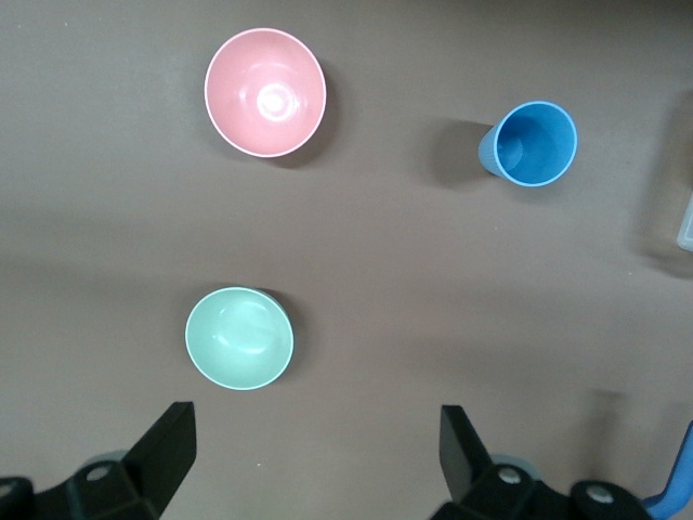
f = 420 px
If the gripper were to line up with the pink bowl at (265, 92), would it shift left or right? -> left
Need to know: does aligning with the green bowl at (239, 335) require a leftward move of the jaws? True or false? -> True
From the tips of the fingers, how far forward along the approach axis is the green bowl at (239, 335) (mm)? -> 400
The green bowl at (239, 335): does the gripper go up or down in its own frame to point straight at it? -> down
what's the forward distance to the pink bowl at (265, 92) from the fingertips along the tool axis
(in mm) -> 376
